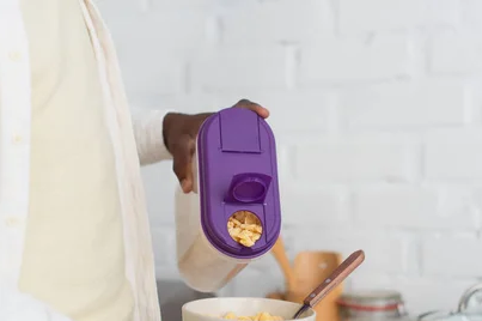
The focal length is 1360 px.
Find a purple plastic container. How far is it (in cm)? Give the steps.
Location: (226, 194)
Endpoints: (205, 290), (248, 110)
Size in pixels = √((248 − 205)² + (290 − 110)²) = 185 px
Real size ≈ 21.1 cm
Depth = focal length × real size / size in pixels = 1360 × 21.1 / 185 = 155.1 cm
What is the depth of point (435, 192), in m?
2.114
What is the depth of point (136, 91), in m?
2.414
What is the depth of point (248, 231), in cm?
155.1
